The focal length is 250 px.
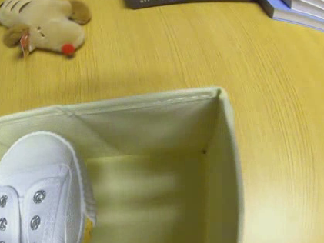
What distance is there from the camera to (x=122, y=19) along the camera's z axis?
16.28 inches

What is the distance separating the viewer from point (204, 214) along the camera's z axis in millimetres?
277

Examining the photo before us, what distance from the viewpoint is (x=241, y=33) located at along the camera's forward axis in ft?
1.222

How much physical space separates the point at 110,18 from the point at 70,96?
0.186 metres

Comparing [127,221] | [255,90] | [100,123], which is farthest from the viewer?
[255,90]

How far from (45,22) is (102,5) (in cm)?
13.1

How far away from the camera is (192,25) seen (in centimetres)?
39.0

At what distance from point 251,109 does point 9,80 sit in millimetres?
405

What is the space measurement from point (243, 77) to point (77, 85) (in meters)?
0.246

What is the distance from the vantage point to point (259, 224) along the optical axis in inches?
10.74

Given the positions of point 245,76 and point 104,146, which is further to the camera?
point 245,76

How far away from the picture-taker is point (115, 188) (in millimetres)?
302

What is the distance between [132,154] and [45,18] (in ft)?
0.955

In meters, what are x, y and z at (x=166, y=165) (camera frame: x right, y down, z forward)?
(0.006, 0.060, 0.305)

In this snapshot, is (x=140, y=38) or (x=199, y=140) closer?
(x=199, y=140)

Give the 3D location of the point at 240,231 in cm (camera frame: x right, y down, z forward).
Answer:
(4.8, 6.2, 12.2)

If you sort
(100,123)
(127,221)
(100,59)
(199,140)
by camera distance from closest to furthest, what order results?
(100,123)
(199,140)
(127,221)
(100,59)

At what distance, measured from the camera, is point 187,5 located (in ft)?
1.339

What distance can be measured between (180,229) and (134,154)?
0.117 metres

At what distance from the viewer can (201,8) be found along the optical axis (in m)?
0.402

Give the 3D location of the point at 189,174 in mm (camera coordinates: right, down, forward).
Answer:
(35, 69, 297)

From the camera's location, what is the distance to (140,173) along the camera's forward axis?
30.5 cm

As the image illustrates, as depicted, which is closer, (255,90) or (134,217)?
(134,217)
